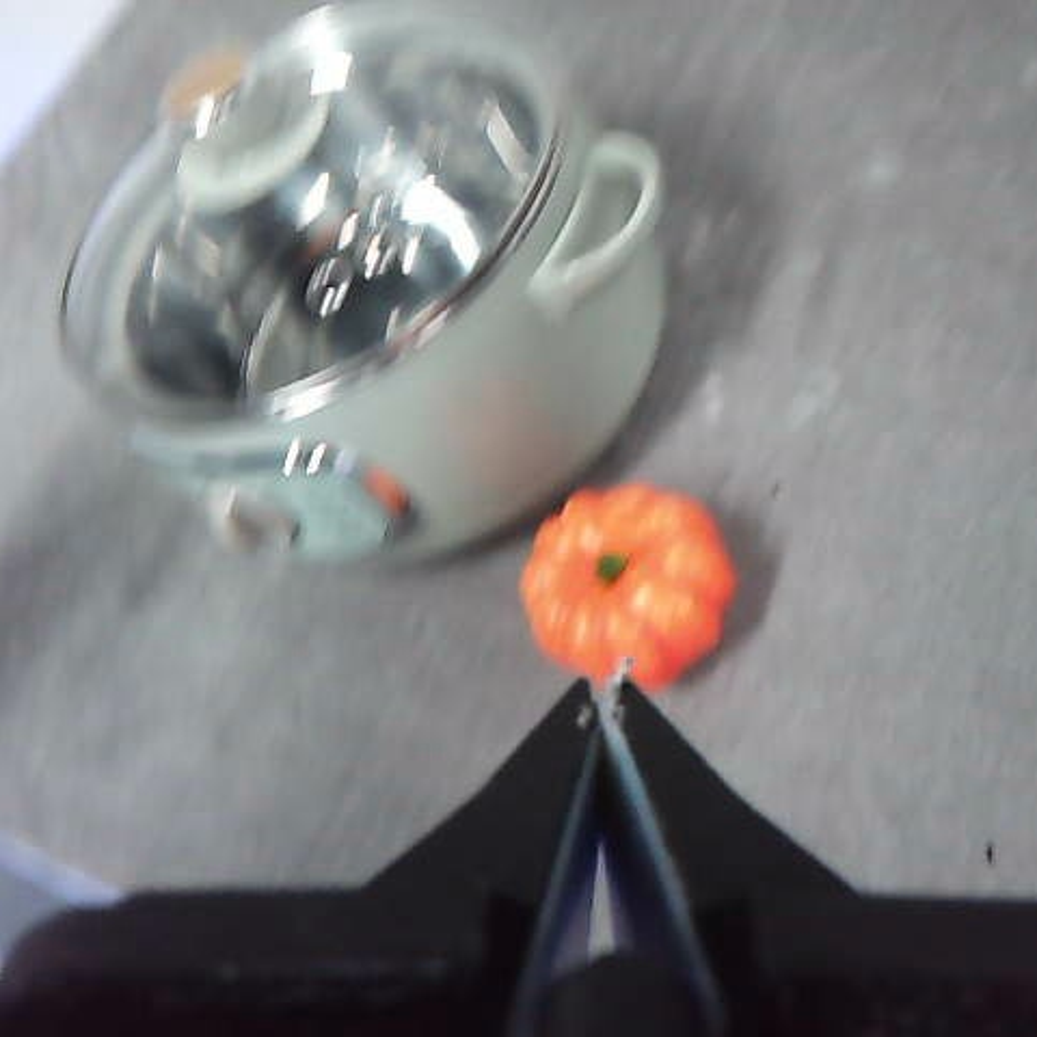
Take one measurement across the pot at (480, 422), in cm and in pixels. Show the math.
Physical span ≈ 22.0 cm
Edges: (196, 494), (552, 71)
Span in pixels = √((552 - 196)² + (494 - 71)²) = 553 px
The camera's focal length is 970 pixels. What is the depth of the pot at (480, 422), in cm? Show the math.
Distance from the camera = focal length · physical span / span in pixels = 970 · 22.0 / 553 = 38.6 cm
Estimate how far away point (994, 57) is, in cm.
49.0
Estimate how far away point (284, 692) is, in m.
0.458
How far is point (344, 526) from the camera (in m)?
0.395
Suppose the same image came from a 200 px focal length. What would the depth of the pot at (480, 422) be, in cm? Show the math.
Distance from the camera = focal length · physical span / span in pixels = 200 · 22.0 / 553 = 8.0 cm
